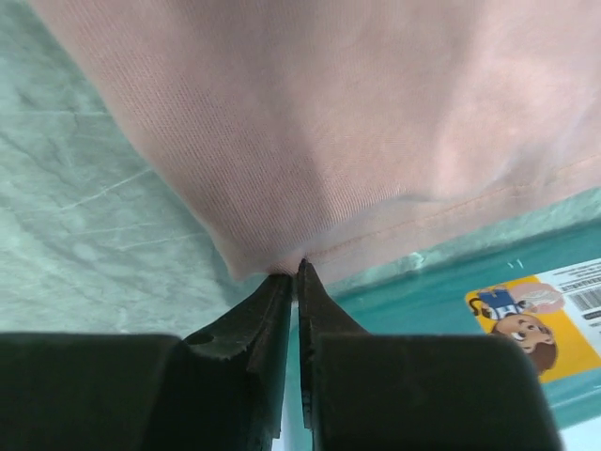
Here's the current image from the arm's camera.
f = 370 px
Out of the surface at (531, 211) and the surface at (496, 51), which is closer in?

The surface at (496, 51)

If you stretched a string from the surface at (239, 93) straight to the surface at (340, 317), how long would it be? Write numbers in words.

Two inches

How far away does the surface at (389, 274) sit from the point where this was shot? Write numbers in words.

Eight inches

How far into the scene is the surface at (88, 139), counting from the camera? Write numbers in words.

Three inches

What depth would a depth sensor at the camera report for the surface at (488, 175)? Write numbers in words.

Five inches

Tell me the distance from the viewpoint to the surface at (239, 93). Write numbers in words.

Three inches

